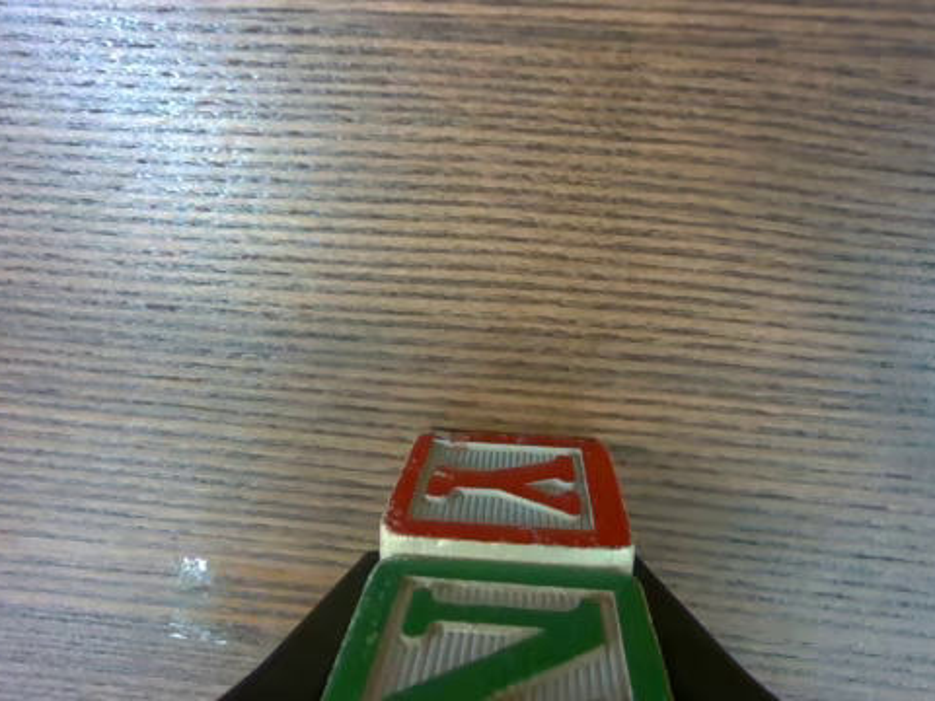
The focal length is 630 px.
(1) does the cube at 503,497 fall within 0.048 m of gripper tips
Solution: Yes
